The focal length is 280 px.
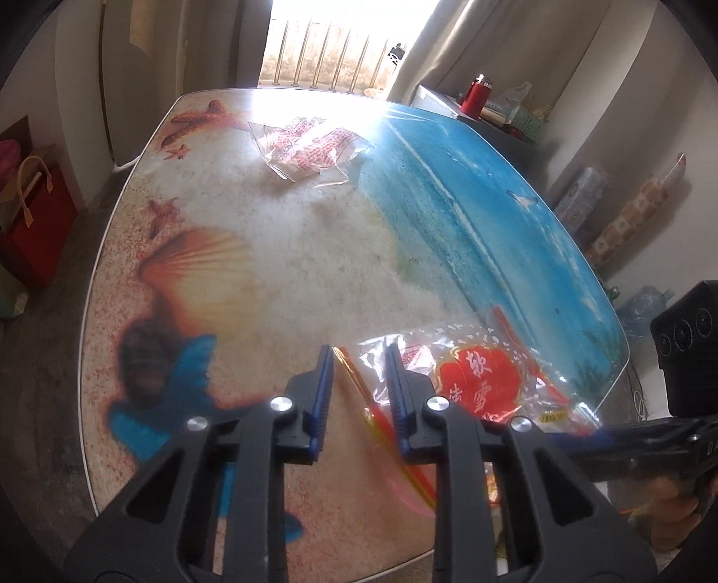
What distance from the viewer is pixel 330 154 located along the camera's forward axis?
0.25 meters

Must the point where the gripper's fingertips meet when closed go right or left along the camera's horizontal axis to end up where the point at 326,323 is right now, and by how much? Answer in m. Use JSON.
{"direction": "left", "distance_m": 0.021}

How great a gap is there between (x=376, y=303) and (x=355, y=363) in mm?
45

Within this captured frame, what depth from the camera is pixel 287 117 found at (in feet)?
0.99

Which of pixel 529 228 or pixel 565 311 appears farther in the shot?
pixel 529 228

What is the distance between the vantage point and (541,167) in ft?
3.79

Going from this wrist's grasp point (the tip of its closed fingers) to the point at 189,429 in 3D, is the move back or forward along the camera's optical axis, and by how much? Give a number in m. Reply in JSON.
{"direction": "back", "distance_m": 0.071}

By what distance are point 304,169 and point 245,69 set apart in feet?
2.69

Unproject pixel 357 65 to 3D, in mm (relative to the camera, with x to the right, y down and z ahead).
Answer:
(-32, -1719, 1650)

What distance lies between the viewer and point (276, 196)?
0.21m

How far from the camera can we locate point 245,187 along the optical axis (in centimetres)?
20.7

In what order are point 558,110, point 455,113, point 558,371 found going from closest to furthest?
point 558,371
point 455,113
point 558,110

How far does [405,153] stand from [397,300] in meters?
0.23

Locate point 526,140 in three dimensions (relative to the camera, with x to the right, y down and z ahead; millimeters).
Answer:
(788, -697, 1021)

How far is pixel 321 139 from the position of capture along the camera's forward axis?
0.25 m

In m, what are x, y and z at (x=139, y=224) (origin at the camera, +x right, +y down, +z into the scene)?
(-0.170, -0.047, 0.157)

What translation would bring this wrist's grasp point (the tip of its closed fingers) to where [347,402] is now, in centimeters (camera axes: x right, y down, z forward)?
(-0.7, 2.8, 0.9)

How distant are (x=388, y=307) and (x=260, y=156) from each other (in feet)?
0.63

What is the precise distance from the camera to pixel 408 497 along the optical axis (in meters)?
0.12

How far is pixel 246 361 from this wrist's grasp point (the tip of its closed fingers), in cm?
6.2

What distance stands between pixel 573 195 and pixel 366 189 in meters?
1.44

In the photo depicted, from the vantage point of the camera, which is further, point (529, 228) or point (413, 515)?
point (529, 228)

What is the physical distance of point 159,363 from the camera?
4.57 inches

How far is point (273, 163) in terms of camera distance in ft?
0.75

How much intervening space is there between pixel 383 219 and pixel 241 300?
0.14 meters

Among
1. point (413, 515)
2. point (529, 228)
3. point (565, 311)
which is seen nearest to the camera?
point (413, 515)

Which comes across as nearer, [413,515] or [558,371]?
[413,515]
